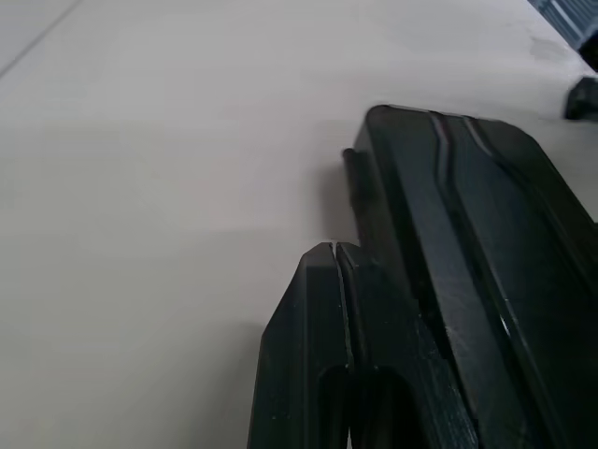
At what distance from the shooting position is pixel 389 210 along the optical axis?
119 mm

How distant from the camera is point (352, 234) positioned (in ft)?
0.46

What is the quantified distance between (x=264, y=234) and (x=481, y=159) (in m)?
0.09

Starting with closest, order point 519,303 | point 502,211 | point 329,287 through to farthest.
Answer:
point 329,287 < point 519,303 < point 502,211

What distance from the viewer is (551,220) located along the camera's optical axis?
124 millimetres

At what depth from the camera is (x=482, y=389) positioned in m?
0.08

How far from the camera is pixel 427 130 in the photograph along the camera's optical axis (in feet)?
0.49

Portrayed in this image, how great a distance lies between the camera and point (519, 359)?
0.275ft

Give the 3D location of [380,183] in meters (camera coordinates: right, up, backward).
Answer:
(0.029, 0.015, -0.129)

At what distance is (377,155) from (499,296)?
64 mm

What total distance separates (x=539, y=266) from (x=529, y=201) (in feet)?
0.11

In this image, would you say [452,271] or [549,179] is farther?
[549,179]

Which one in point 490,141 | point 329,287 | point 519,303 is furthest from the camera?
point 490,141

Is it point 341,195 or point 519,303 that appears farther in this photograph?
point 341,195

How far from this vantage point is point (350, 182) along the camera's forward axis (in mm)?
145

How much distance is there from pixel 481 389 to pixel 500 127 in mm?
123

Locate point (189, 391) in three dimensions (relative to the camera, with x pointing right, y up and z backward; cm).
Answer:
(-2.8, -4.2, -9.3)

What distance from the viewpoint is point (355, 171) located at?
0.14m

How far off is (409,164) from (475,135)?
4.2 centimetres

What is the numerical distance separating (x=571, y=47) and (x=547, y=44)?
33mm

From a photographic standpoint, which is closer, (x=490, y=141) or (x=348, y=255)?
(x=348, y=255)

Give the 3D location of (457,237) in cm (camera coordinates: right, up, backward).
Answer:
(4.8, -0.4, -11.1)

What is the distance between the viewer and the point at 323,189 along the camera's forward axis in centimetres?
15.4
